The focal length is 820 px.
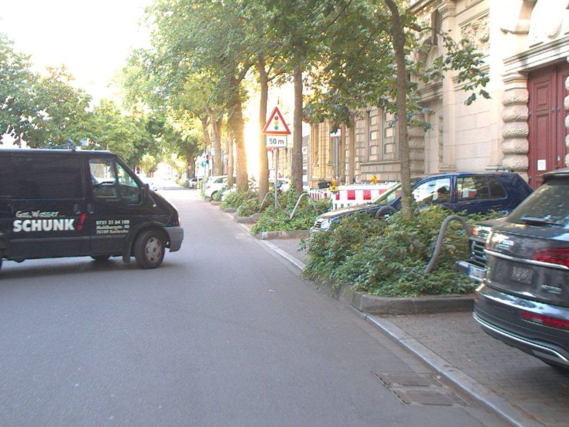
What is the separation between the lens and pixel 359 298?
1019 cm

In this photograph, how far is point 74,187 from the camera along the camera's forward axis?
13.0 m

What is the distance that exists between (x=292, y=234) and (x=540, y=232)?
1519 cm

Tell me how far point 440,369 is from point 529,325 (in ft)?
5.99

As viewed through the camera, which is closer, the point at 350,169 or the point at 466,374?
the point at 466,374

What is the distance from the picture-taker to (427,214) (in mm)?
12846

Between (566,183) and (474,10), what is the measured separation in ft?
62.1

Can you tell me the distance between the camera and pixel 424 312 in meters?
9.43

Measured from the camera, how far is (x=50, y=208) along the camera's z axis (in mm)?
12879

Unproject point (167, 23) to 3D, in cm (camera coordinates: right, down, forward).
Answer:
(-414, -642, 2876)

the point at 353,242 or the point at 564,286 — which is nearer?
the point at 564,286

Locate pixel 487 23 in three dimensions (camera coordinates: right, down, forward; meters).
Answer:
(5.62, -5.04, 23.26)

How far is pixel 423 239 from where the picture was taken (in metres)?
10.9

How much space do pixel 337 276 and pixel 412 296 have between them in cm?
174

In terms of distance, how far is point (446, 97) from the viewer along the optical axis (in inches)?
1022

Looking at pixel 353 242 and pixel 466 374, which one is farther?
pixel 353 242

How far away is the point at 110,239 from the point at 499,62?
1265 centimetres

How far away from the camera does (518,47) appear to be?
21348mm

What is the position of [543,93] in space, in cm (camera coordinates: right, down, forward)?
(632, -282, 2066)

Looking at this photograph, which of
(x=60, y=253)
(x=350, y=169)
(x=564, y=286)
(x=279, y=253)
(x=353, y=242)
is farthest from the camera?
(x=350, y=169)

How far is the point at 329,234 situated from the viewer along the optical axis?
13.1m

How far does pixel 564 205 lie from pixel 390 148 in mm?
27663

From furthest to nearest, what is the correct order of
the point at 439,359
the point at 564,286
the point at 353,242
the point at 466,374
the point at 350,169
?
1. the point at 350,169
2. the point at 353,242
3. the point at 439,359
4. the point at 466,374
5. the point at 564,286
